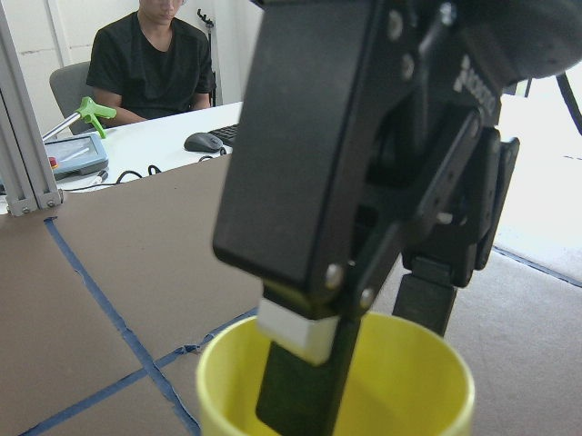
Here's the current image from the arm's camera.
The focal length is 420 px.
- I need the actual distance from the spot at pixel (288,188) to the spot at pixel (164,159), not the on-screen one. Tell me briefly.
- Around 102.5 centimetres.
- I need the actual distance from the spot at pixel (479,350) to the spot at pixel (337,24), not the on-screen one. Tell me briefly.
- Somewhere around 36.0 centimetres.
- how far away is the spot at pixel (479,350) from the camera in this shot
Tell me briefly.
- About 37.2 centimetres from the camera.
